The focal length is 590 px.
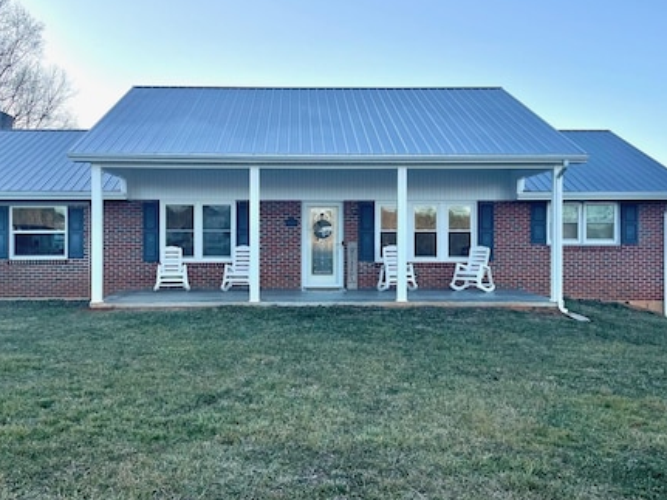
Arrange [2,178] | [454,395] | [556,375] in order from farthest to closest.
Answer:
[2,178]
[556,375]
[454,395]

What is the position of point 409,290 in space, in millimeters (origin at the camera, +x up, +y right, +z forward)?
(-829, 1570, 12400)

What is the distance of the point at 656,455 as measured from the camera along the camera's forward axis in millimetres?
3971

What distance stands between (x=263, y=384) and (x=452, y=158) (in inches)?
232

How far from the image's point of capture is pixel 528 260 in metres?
13.1

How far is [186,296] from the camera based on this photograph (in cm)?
1123

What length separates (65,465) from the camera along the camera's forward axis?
11.8 ft

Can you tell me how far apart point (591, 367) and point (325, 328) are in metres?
3.51

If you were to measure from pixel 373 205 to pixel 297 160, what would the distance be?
3.13 m

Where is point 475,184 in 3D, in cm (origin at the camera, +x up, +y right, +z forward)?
(140, 305, 1281)

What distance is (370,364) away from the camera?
21.5ft

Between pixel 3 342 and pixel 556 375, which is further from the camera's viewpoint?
pixel 3 342

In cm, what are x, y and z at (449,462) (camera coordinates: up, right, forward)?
(-131, 72, 374)

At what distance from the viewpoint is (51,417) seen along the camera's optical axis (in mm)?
4501

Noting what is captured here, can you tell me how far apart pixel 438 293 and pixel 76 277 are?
7675 mm

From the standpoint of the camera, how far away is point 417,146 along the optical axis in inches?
409

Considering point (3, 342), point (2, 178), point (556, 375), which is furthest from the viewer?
point (2, 178)

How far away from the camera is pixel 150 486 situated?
10.8 ft

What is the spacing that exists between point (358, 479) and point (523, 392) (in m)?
2.58

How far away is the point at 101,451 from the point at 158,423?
63 cm

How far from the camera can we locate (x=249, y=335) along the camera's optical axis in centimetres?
804

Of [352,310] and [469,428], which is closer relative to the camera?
[469,428]

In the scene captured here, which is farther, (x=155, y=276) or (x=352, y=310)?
(x=155, y=276)
